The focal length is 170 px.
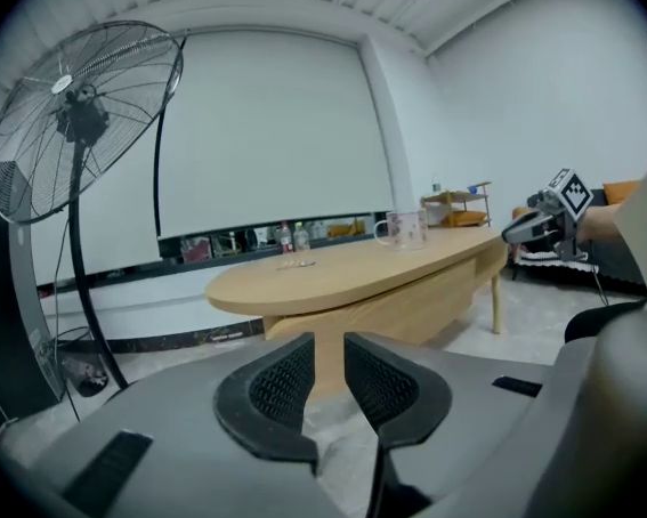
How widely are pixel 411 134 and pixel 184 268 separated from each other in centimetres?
200.0

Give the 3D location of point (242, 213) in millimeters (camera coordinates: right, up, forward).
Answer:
(-494, 271, 971)

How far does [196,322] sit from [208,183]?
803 mm

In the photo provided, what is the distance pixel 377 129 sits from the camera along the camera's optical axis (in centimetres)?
124.9

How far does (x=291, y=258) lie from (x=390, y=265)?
1.081 ft

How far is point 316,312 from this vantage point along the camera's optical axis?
0.17 meters

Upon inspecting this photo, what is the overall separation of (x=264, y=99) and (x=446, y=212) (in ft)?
5.74

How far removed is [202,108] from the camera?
76.5cm

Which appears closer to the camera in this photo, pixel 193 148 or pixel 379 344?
pixel 379 344

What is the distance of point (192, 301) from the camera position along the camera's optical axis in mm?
760

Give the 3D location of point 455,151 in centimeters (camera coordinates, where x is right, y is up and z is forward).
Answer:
(143.9, 114.5, 138.7)

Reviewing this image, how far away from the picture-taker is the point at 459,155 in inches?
55.63

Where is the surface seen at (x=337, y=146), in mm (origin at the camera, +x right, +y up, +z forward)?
(104, 840, 1138)

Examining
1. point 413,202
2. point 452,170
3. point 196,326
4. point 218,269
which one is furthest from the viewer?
point 452,170

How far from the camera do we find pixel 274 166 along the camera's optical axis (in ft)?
3.29

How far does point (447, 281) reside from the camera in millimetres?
246

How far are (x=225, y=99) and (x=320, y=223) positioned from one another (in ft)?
3.78

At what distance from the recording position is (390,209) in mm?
1367

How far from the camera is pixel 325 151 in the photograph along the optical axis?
1.11 m

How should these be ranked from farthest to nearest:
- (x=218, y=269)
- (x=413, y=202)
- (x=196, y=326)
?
(x=413, y=202), (x=218, y=269), (x=196, y=326)

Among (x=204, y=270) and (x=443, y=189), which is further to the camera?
(x=443, y=189)

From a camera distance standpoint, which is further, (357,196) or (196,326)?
(357,196)

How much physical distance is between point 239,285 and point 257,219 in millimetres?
851
